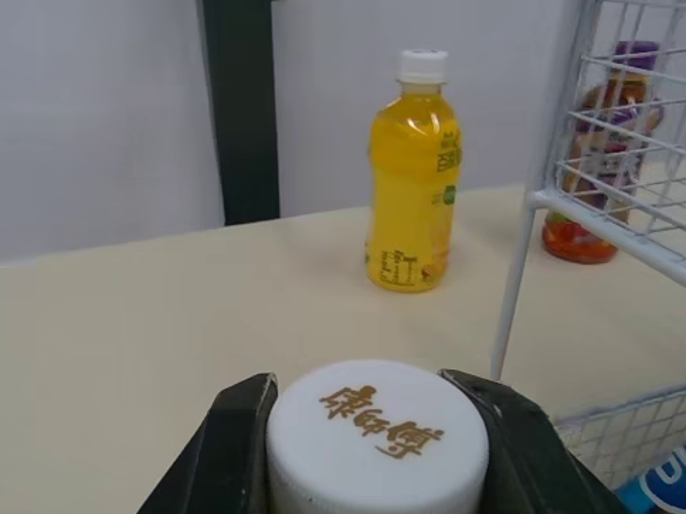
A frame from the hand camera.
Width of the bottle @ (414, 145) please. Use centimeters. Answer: My estimate is 5.6 cm.
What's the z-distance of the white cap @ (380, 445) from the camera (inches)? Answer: Close to 2.9 in.
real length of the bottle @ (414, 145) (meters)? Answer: 0.158 m or so.
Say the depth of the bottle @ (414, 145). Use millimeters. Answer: Its depth is about 347 mm.
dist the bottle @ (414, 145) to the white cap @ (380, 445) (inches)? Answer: My estimate is 12.2 in.
